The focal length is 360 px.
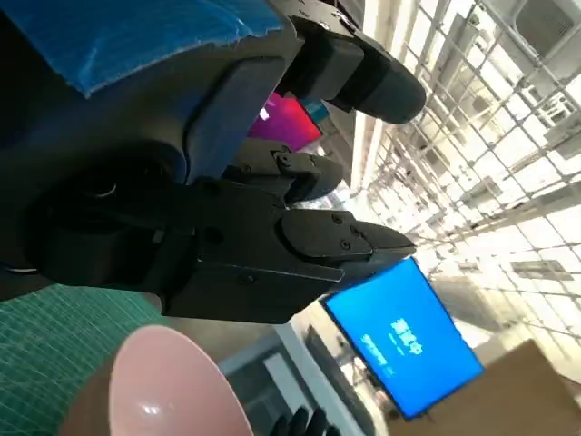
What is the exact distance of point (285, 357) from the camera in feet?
3.693

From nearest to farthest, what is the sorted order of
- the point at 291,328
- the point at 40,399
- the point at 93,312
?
the point at 40,399 < the point at 93,312 < the point at 291,328

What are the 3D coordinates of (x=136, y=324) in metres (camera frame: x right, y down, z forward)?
(-0.195, 0.134, 0.453)

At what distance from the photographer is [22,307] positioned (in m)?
0.310

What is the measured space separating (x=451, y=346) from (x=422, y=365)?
0.124 m

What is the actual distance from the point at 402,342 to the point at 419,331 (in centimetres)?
7.2

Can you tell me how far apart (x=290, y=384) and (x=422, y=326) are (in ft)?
1.627

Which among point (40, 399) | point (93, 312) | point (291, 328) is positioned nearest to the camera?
point (40, 399)

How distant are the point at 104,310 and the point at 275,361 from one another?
2.592 ft

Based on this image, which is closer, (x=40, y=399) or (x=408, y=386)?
(x=40, y=399)

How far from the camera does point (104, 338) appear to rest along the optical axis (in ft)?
1.263

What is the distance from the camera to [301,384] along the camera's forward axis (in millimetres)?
1087

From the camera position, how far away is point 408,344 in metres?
1.208

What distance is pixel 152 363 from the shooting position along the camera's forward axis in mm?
331

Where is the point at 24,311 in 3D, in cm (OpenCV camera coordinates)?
(-23.2, 8.0, 30.9)

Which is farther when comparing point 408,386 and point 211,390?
point 408,386

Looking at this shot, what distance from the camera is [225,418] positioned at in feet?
1.097

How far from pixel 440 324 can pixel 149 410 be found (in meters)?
1.123

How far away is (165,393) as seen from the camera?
0.343 meters

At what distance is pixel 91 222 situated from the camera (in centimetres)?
5.9

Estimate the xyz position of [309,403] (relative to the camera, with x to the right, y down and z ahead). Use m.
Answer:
(0.060, 0.554, 1.070)

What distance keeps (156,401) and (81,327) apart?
10.9cm

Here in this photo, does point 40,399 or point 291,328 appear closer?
point 40,399
